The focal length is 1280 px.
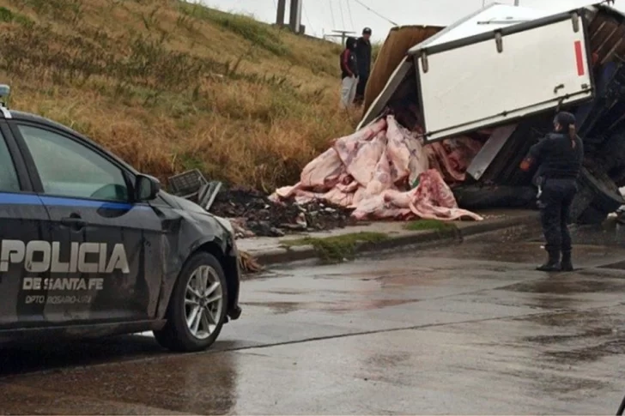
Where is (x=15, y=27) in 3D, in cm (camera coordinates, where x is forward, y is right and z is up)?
(2522, -584, 357)

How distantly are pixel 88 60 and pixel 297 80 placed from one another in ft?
23.5

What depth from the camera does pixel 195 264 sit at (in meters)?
8.48

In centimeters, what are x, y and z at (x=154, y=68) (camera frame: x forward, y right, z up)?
(2572, -316, 281)

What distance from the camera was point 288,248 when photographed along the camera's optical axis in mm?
15133

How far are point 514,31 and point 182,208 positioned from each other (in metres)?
11.6

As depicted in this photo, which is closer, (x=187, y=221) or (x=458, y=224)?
(x=187, y=221)

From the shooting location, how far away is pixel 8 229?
6.99 meters

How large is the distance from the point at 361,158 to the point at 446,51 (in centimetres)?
209

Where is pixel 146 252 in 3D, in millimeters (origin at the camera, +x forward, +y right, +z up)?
(8039, -1042, -280)

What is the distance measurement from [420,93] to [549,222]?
5.27 meters

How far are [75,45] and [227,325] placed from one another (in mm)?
16644

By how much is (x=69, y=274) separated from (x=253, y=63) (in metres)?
24.7

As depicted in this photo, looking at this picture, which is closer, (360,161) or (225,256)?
(225,256)

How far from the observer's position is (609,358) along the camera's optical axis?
29.0 feet

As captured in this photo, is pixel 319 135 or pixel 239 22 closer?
pixel 319 135

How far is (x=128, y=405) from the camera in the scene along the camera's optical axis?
6773 millimetres

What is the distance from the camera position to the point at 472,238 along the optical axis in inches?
719

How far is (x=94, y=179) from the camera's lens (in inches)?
314

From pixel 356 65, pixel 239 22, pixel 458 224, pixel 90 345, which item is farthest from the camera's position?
pixel 239 22

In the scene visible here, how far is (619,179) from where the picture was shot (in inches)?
842

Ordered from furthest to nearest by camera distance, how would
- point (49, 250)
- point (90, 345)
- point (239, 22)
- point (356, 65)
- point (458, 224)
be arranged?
point (239, 22) → point (356, 65) → point (458, 224) → point (90, 345) → point (49, 250)

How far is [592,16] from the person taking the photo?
62.1ft
